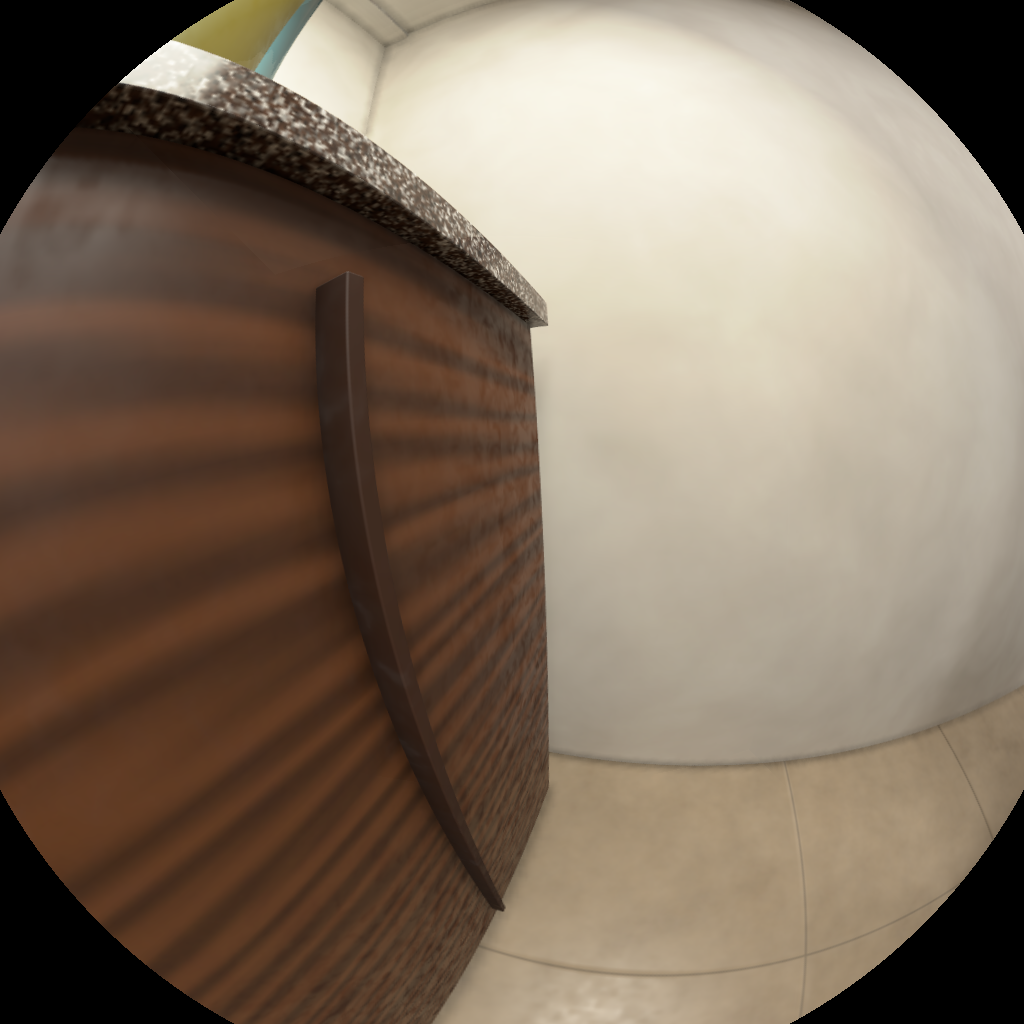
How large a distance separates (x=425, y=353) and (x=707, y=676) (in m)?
0.997

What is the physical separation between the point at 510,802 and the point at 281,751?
2.038 feet

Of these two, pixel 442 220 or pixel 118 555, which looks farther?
pixel 442 220

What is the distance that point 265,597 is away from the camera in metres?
0.156

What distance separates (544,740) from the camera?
0.793 meters

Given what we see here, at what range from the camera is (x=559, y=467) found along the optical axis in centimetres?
79.7

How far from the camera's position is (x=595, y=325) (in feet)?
2.239

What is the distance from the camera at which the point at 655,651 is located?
82.9cm

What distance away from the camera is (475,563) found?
1.337 ft

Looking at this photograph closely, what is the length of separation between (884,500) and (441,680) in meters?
1.030

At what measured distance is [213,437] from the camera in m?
0.124

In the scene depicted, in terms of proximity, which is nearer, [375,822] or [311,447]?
[311,447]

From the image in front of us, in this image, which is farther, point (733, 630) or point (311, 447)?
point (733, 630)

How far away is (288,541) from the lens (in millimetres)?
173

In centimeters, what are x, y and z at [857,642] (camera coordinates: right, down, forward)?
(98.6, 37.3, 60.3)

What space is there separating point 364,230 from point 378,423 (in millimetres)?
161

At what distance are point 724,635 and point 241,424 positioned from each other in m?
0.989

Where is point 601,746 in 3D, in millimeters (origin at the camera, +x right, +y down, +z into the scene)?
(303, 793, 978)

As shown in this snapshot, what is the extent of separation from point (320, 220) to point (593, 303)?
0.656m

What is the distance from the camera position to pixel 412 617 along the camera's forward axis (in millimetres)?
290

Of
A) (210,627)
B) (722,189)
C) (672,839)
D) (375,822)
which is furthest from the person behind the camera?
(672,839)

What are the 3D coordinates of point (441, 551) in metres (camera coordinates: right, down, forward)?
(-0.069, 0.038, 0.336)

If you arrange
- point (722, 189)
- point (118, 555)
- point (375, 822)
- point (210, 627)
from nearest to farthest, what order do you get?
point (118, 555) → point (210, 627) → point (375, 822) → point (722, 189)
